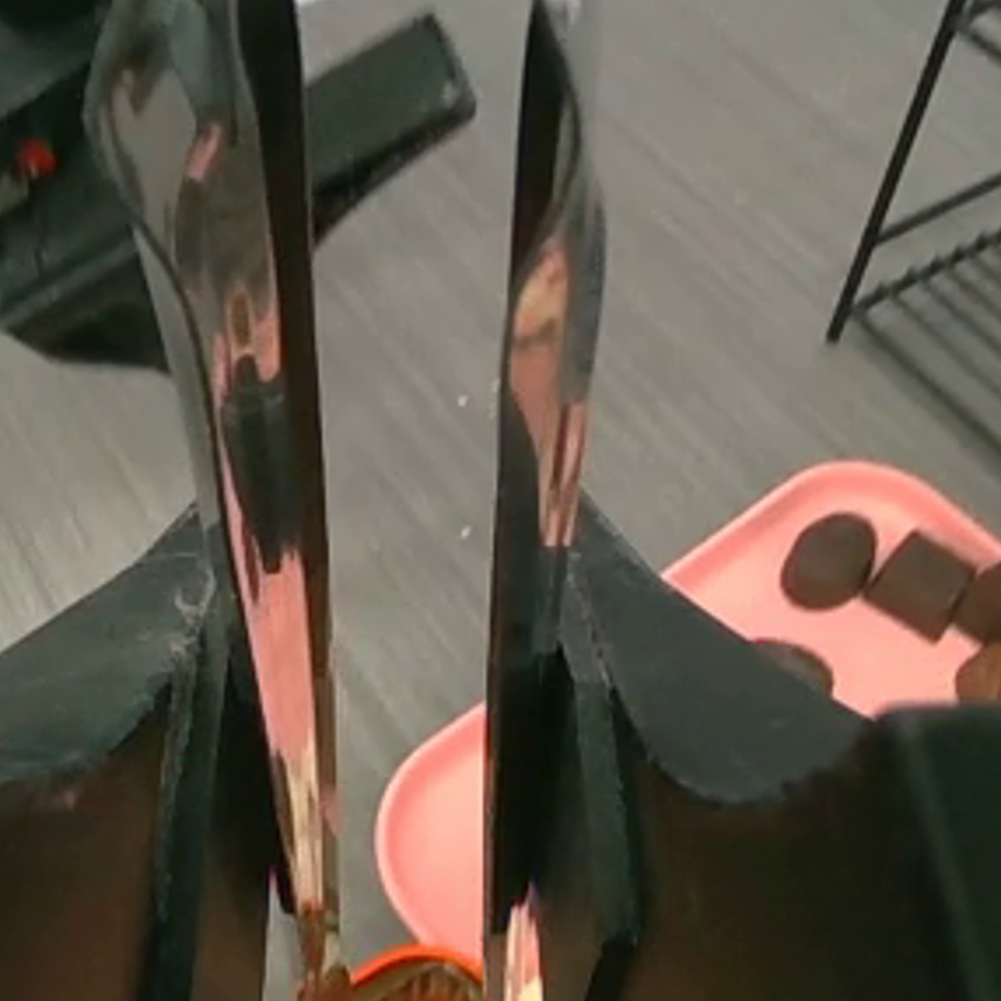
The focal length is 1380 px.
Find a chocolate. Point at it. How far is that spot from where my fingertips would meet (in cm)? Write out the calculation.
Where the fingertips would meet: pixel (406, 500), depth ≈ 14.9 cm
Chocolate: pixel (827, 565), depth ≈ 42.4 cm
Ahead = object depth - fingertip depth = 42.4 - 14.9 = 27.5 cm
Right of the fingertips ≈ 12.5 cm
Down from the fingertips ≈ 5.4 cm
Total distance = √(ahead² + right² + down²) = √(27.5² + 12.5² + 5.4²) = 30.7 cm
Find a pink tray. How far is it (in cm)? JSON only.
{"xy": [883, 666], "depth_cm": 41.3}
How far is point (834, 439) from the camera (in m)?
0.477
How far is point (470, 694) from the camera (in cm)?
40.7
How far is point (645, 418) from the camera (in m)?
0.481
